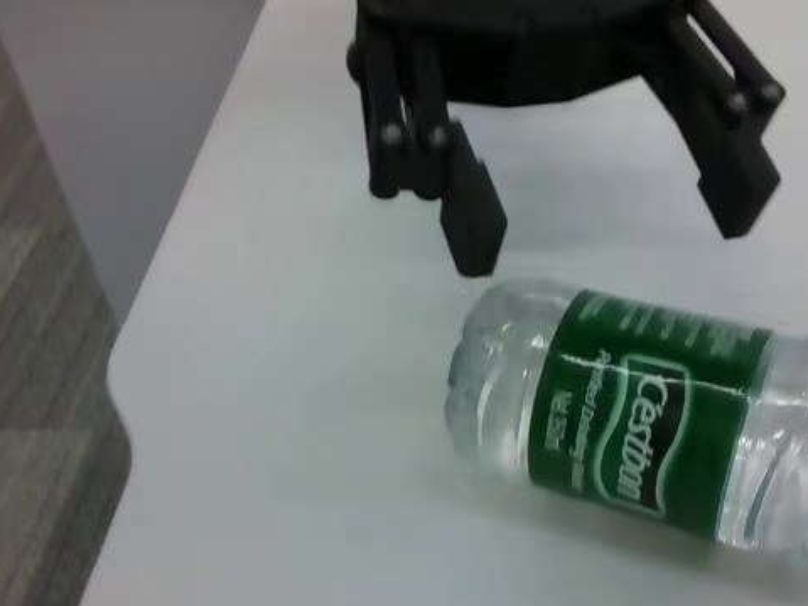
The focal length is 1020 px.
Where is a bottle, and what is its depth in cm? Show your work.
Position in the image: (759, 439)
Edges: (704, 535), (751, 327)
Apparent span = sqrt((751 - 704)**2 + (535 - 327)**2) = 213 px
True span ~ 5.7 cm
Distance from the camera = focal length * true span / apparent span = 1020 * 5.7 / 213 = 27.3 cm
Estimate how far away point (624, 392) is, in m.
0.267
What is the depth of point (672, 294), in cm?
37.9
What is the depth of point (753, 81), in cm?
28.2
